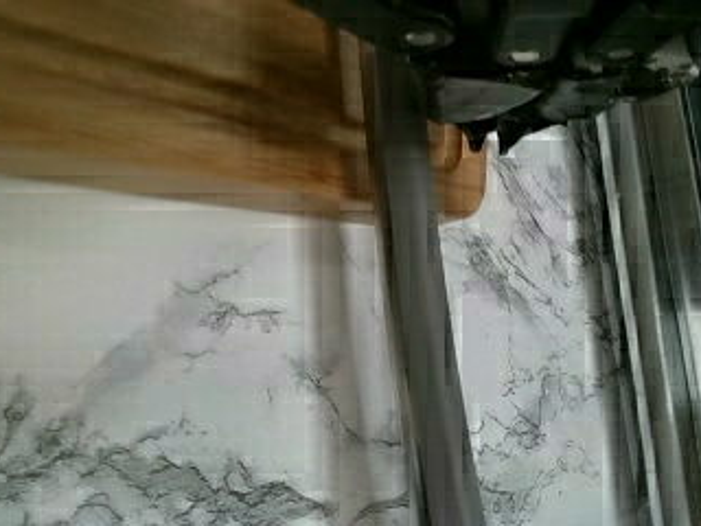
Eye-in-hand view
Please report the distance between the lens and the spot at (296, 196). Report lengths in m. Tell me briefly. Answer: Depth: 0.176 m.
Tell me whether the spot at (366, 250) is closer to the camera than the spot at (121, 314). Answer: No.
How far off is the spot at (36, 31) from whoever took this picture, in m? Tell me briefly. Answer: Estimated at 0.130 m.
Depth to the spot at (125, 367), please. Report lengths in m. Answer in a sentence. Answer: The camera is 0.155 m from the spot at (125, 367).
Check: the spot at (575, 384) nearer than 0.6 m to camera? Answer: Yes.
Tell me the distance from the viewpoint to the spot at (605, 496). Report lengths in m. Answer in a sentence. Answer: That's 0.297 m.
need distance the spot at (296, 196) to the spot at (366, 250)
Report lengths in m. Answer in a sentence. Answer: It comes to 0.046 m.
